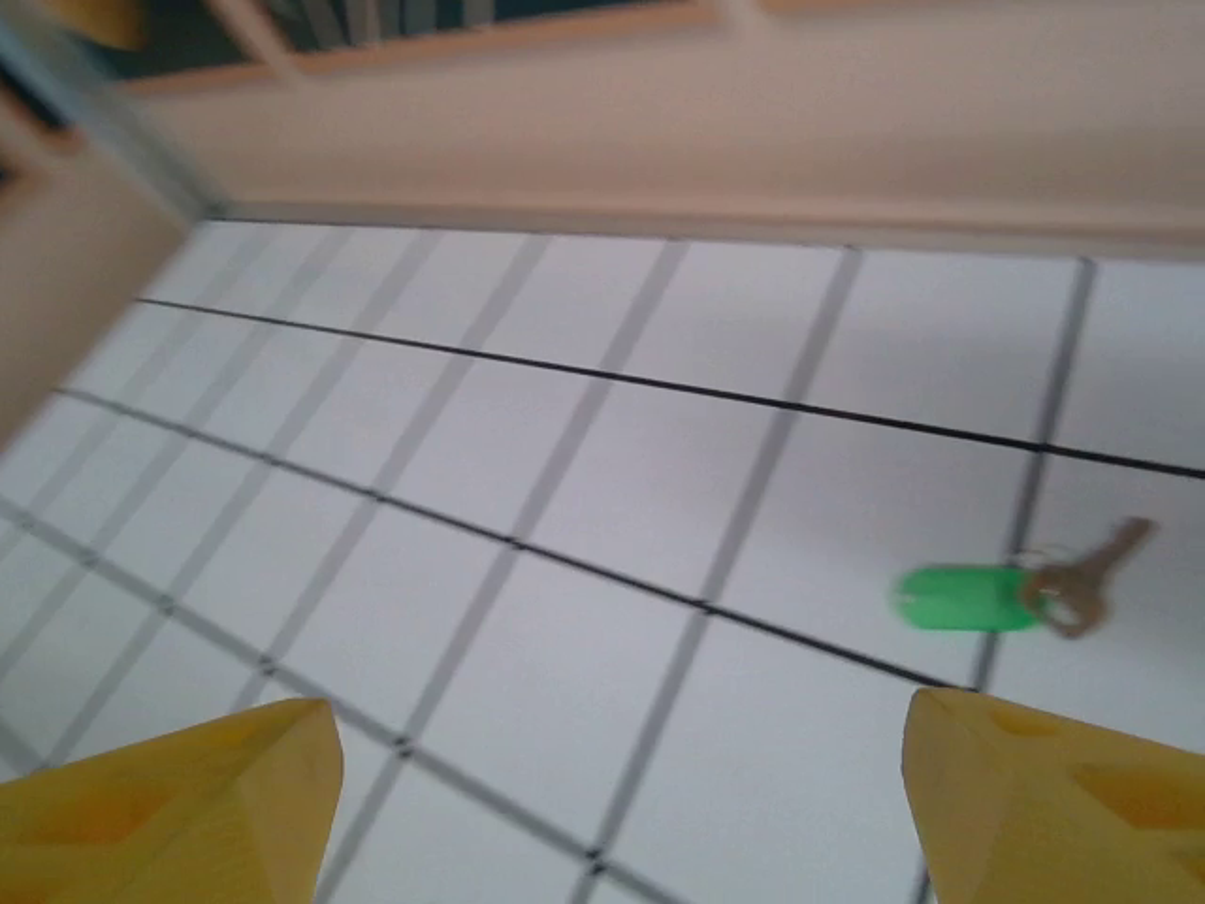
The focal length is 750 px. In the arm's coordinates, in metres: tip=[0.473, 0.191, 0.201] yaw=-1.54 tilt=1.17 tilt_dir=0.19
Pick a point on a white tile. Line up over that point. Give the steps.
White tile: at (947, 338)
Spot straight below the gripper: below the picture
Error right in the picture ~ 0.095 m
Error up in the picture ~ 0.210 m
Picture right, in the arm's axes = (cos(yaw), sin(yaw)) = (cos(-1.54), sin(-1.54)) = (0.031, -1.000)
Picture up, in the arm's axes = (-sin(yaw), cos(yaw)) = (1.000, 0.031)
Move = error right * picture right + error up * picture up = 0.095 * (0.031, -1.000) + 0.210 * (1.000, 0.031) = (0.213, -0.088) m
New position = tip + move = (0.473, 0.191) + (0.213, -0.088) = (0.686, 0.103) m
Length of the move = sqrt(0.213**2 + (-0.088)**2) = 0.230 m
Lined up already (within 0.02 m)? 0.230 >= 0.02, so no
